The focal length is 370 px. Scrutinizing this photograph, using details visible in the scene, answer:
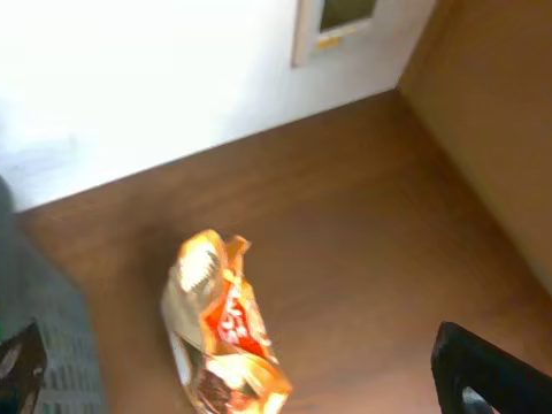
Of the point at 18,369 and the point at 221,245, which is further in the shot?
the point at 221,245

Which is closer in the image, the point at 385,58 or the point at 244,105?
the point at 244,105

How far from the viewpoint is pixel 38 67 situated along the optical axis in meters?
0.37

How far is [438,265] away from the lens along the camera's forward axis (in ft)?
1.88

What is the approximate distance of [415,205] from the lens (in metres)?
0.61

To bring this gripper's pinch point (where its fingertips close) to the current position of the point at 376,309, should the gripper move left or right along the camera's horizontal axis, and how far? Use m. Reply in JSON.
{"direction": "right", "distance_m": 0.148}

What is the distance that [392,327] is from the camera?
52.9cm

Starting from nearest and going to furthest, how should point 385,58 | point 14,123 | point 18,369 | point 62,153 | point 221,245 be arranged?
point 18,369 → point 221,245 → point 14,123 → point 62,153 → point 385,58

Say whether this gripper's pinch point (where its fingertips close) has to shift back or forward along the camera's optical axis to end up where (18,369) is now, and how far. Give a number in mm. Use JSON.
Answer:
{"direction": "back", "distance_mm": 20}

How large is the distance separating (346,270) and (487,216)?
24.5cm

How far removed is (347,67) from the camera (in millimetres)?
597

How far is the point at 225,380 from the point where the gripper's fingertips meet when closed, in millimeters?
269

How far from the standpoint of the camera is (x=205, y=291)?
37.4 cm

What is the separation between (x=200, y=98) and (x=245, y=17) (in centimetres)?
12.9

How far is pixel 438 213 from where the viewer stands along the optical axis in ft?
2.00

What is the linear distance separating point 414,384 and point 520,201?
30.0 centimetres

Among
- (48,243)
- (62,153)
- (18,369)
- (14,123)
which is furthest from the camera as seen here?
(48,243)

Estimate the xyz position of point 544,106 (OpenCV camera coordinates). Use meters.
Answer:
(0.328, -0.124, 0.485)

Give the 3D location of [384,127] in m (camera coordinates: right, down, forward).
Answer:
(0.190, -0.142, 0.678)

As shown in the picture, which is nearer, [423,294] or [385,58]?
[423,294]

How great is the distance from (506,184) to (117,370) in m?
0.61

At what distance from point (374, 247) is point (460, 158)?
21.9 cm

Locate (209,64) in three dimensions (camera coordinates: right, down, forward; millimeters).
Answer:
(-86, -183, 474)

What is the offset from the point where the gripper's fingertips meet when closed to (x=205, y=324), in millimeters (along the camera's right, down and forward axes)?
(-60, 79, 262)

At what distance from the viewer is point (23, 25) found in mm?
333

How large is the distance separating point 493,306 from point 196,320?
42.7 centimetres

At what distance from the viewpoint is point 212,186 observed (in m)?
0.60
